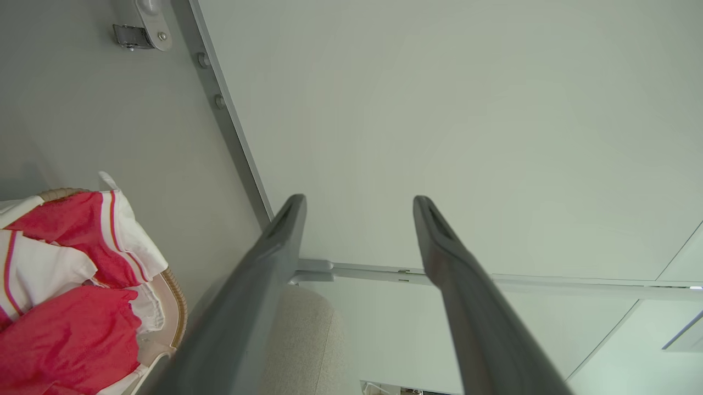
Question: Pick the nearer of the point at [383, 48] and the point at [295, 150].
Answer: The point at [383, 48] is nearer.

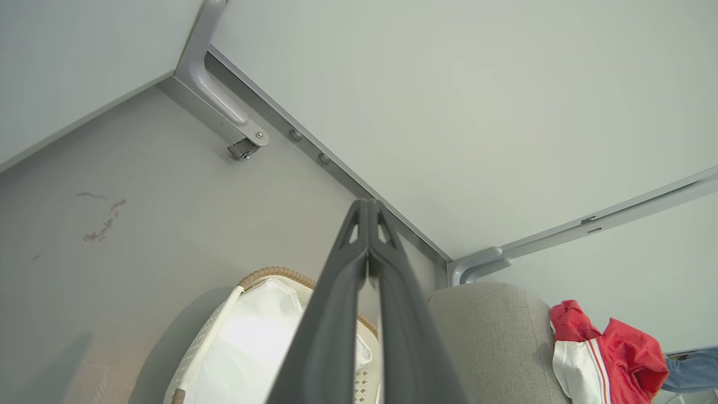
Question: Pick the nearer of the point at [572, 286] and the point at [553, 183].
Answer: The point at [553, 183] is nearer.

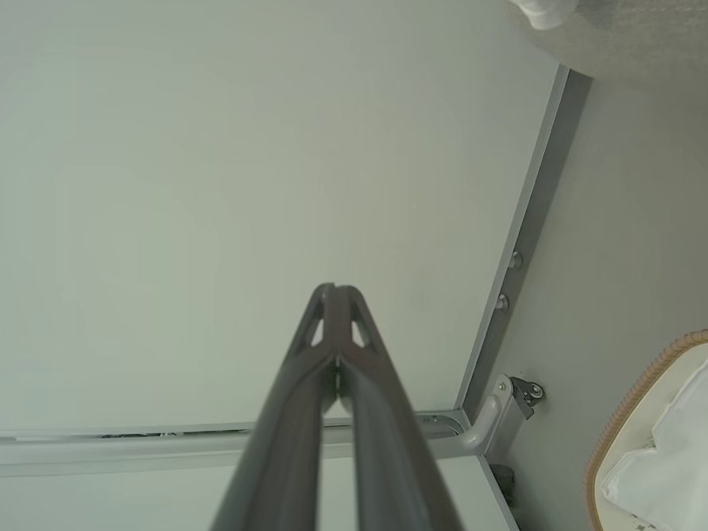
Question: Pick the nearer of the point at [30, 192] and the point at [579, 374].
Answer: The point at [30, 192] is nearer.

